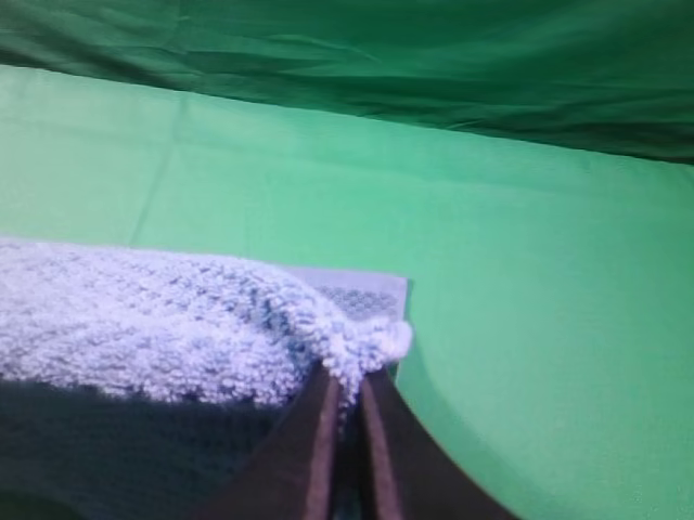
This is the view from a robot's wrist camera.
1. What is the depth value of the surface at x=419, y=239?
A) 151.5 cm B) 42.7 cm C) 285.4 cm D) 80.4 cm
B
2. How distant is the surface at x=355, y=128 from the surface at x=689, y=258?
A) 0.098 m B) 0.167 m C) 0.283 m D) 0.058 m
C
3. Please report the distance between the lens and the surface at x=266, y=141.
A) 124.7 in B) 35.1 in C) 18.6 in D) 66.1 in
C
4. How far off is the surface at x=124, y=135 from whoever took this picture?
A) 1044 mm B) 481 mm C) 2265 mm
B
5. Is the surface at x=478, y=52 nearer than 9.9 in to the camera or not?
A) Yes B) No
B
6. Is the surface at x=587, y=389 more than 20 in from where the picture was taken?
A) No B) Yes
A
